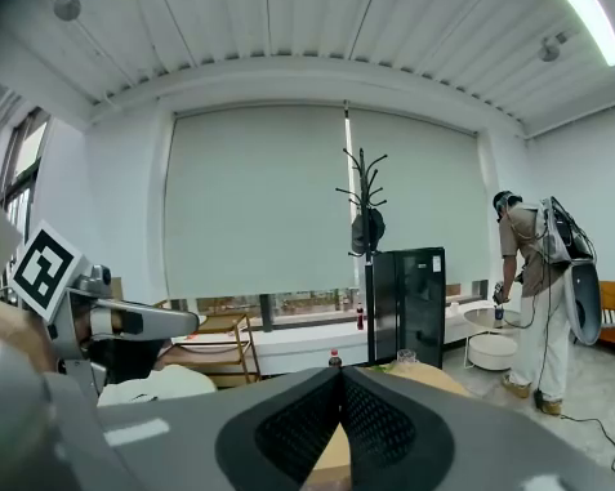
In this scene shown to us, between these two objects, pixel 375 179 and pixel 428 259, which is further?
pixel 375 179

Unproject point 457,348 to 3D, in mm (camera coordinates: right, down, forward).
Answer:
(1437, 995, 1380)

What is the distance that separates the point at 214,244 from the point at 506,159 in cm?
319.8

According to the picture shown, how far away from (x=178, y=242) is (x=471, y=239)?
280.9cm

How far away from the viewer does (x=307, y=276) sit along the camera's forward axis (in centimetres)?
159.7

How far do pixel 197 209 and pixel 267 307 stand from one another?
1.015 m

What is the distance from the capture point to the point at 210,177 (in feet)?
5.320

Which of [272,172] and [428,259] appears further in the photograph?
[272,172]

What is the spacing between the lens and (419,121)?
1.686 m

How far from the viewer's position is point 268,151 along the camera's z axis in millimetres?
1644

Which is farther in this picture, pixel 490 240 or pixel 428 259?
pixel 490 240

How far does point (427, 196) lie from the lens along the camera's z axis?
162.2cm

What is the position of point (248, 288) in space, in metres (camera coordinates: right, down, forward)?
(-0.494, 0.340, 1.580)

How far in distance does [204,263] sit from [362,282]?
135.1 centimetres

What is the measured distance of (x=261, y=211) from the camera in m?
1.613

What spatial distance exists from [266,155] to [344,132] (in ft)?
2.399

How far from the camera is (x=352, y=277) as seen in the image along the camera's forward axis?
63.32 inches

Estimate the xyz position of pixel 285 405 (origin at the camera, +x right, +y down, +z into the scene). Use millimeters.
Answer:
(-10, 56, 57)

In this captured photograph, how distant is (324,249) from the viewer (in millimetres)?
1611

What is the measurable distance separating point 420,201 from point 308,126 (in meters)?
1.233

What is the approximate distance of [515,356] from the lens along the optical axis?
0.798m
